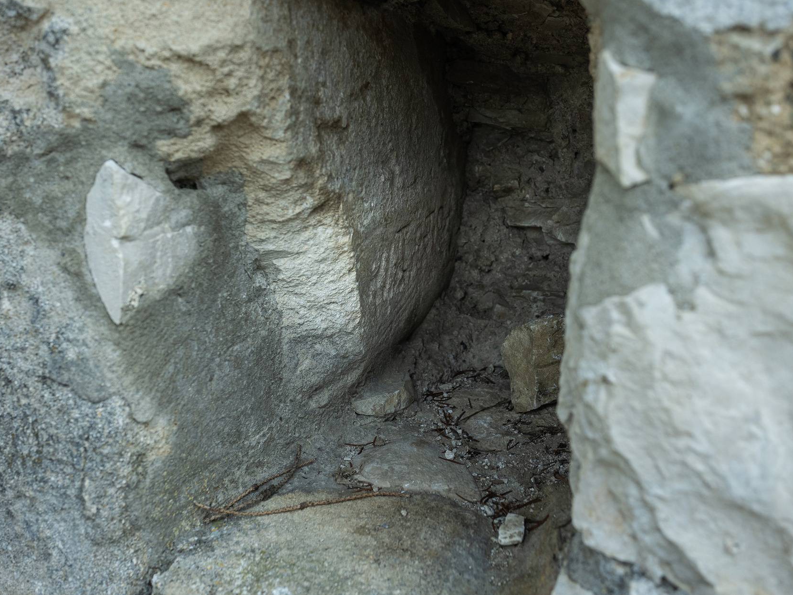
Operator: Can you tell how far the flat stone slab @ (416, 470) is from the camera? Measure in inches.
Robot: 19.6 in
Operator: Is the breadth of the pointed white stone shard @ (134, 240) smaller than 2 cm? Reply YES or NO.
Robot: NO
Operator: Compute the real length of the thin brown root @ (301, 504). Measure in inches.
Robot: 4.1 in
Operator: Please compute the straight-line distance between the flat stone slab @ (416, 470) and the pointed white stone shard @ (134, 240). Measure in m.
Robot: 0.193 m
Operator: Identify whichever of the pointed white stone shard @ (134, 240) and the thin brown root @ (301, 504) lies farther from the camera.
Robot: The thin brown root
